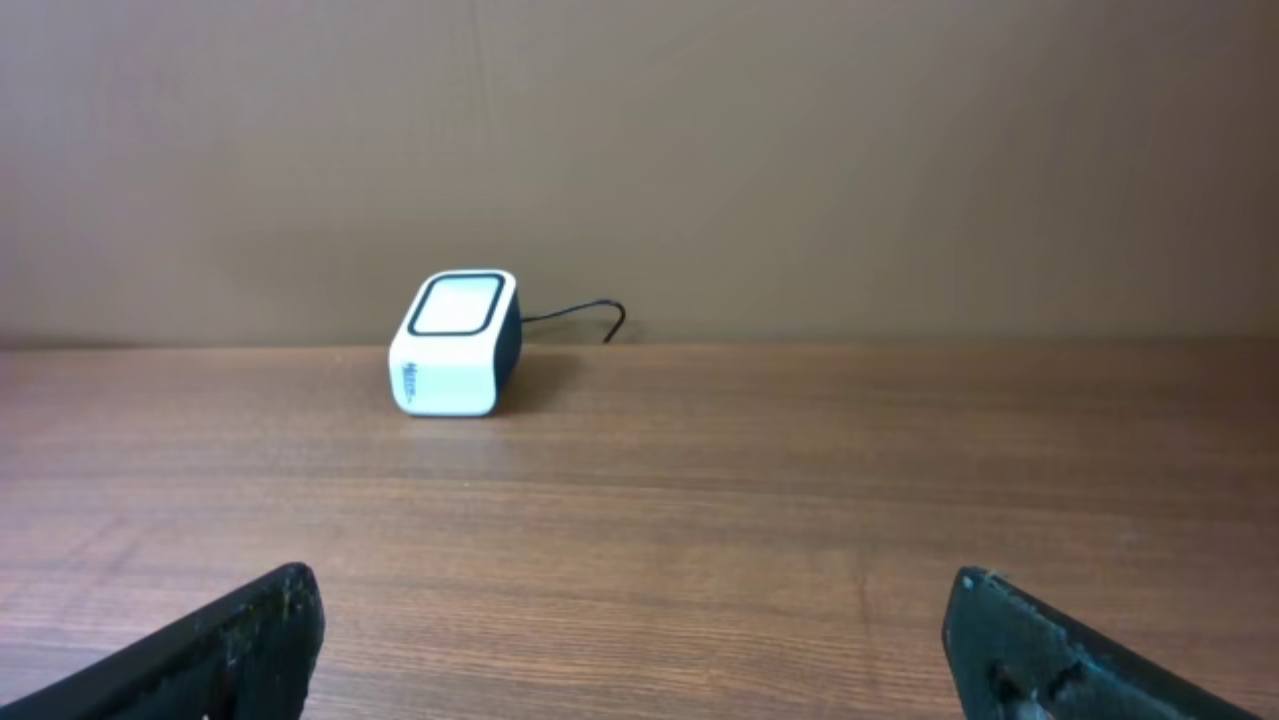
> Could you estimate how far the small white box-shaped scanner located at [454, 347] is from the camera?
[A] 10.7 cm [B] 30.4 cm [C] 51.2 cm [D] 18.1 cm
C
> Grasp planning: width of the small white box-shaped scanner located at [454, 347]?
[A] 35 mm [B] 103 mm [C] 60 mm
B
